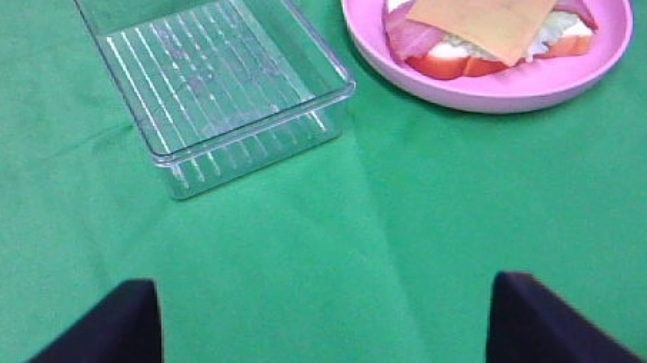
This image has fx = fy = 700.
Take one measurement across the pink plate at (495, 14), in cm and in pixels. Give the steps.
True size: about 20.8 cm
Edges: (344, 14), (632, 14)
Size in the image = 632 - 344 = 288 px
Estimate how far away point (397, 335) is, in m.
0.383
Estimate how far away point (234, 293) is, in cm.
39.8
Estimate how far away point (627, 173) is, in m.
0.457
